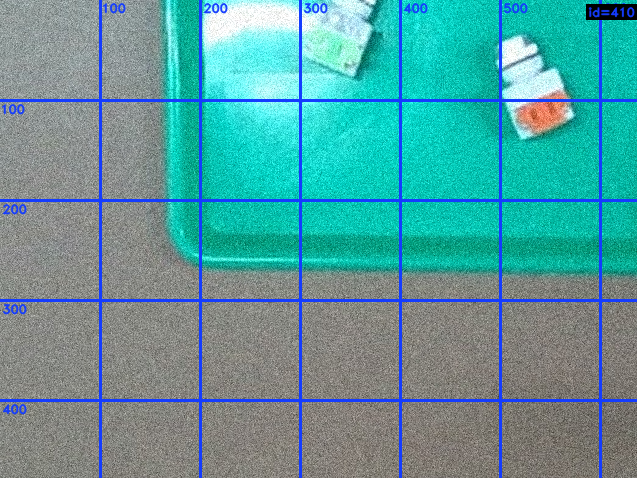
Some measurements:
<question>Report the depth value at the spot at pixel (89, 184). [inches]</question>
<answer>26</answer>
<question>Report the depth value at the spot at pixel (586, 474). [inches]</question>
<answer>25</answer>
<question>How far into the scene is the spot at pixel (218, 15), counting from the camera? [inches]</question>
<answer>25</answer>
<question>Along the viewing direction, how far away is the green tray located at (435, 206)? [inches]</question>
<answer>25</answer>
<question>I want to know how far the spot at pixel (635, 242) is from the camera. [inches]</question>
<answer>24</answer>
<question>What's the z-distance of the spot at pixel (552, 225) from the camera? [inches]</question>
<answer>25</answer>
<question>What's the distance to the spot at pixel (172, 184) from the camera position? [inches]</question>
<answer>25</answer>
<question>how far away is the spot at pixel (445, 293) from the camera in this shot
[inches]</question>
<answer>25</answer>
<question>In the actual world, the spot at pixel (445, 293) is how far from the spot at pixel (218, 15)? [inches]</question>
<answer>9</answer>
